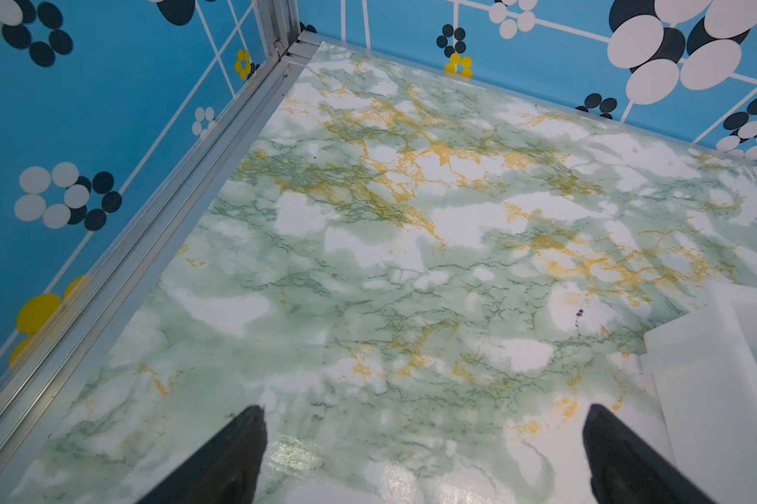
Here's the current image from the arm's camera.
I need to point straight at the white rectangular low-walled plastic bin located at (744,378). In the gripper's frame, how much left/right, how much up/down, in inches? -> right by 7.2; down by 2.4
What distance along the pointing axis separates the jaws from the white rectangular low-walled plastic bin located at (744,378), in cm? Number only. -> 6.5
